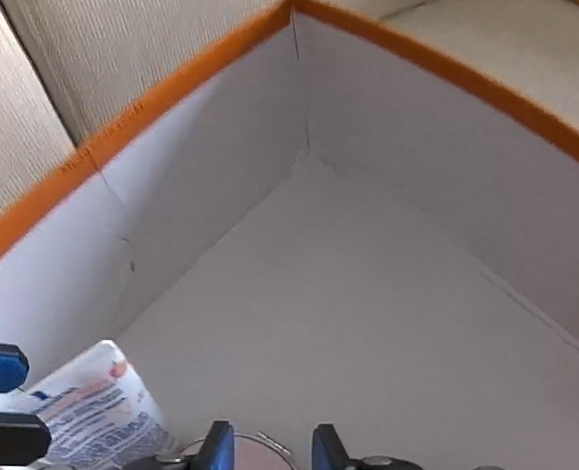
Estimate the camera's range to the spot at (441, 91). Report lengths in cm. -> 21.9 cm
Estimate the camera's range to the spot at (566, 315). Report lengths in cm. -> 23.1 cm
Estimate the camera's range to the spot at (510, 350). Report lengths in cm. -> 23.5 cm
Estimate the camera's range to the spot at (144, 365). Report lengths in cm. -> 25.4 cm
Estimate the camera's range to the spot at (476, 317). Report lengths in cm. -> 24.8 cm
